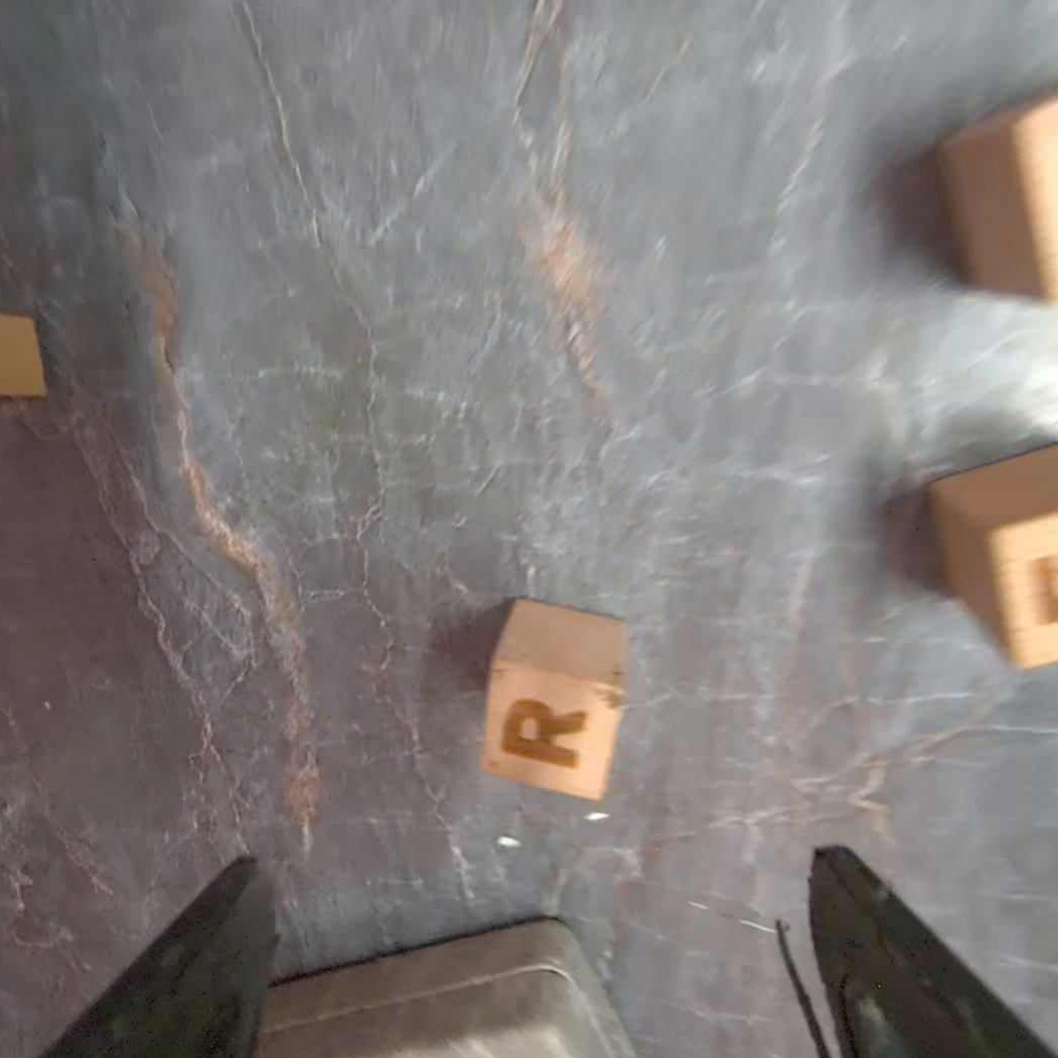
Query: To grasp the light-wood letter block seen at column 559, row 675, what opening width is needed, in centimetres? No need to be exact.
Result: roughly 3 centimetres
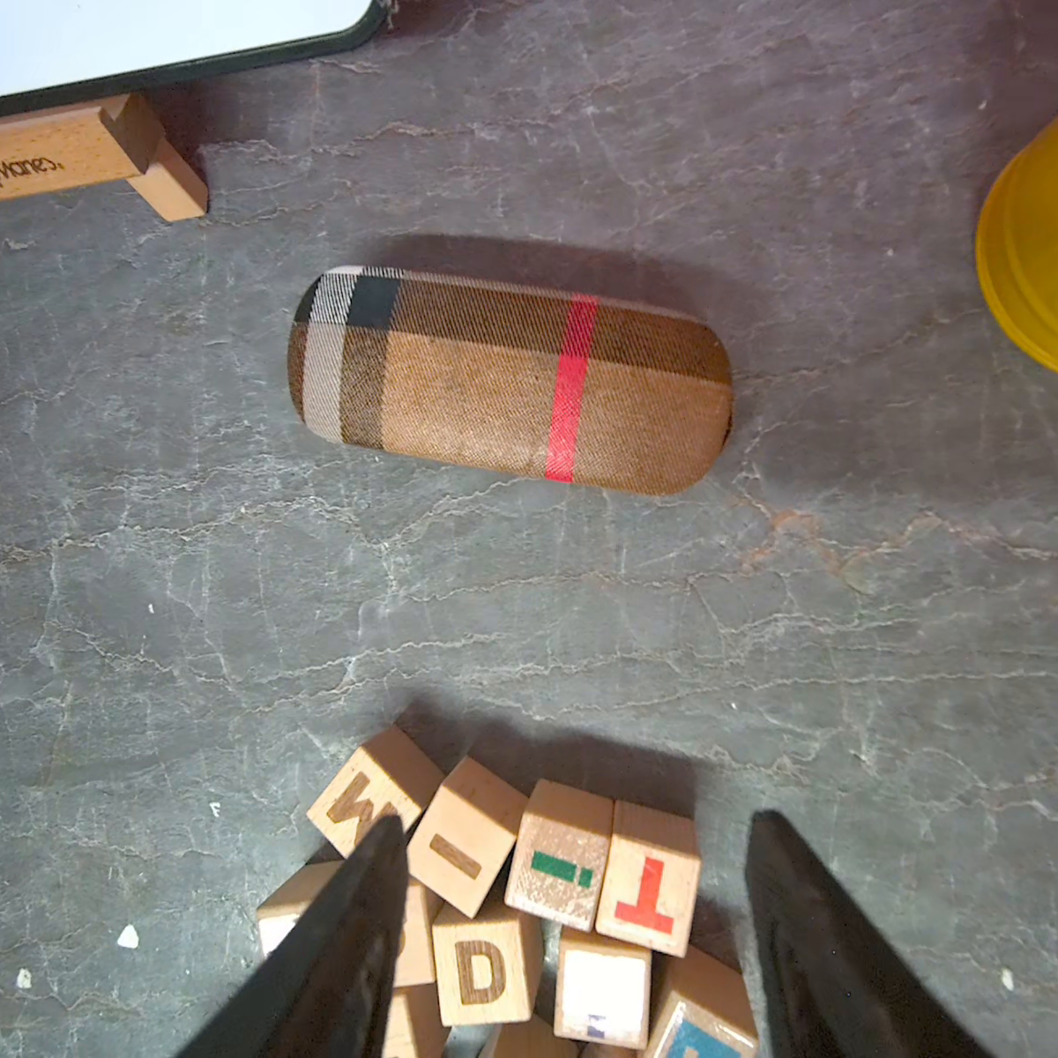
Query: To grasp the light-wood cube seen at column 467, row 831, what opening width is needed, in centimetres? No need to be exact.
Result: roughly 3 centimetres
